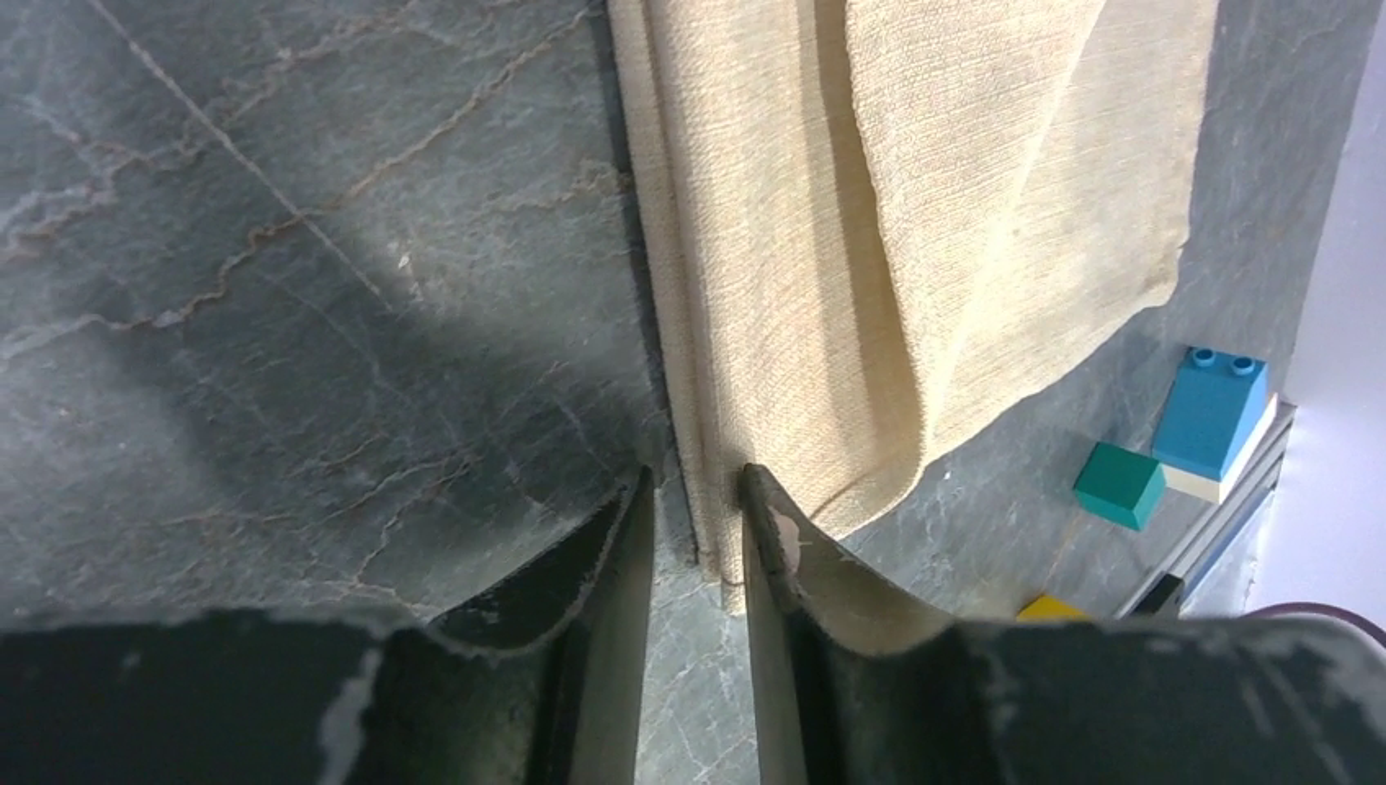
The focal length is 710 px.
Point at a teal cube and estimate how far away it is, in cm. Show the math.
Location: (1118, 489)
Edges: (1103, 518), (1135, 453)
Apparent span = sqrt((1135 - 1103)^2 + (518 - 453)^2) = 72 px
Real span ≈ 3.1 cm
Distance from the camera = focal length * real span / apparent span = 710 * 3.1 / 72 = 30.6 cm
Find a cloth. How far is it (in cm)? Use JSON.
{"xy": [911, 156], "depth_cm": 16.6}
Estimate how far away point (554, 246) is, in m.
0.12
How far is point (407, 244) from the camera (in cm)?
10.9
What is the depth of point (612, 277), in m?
0.13
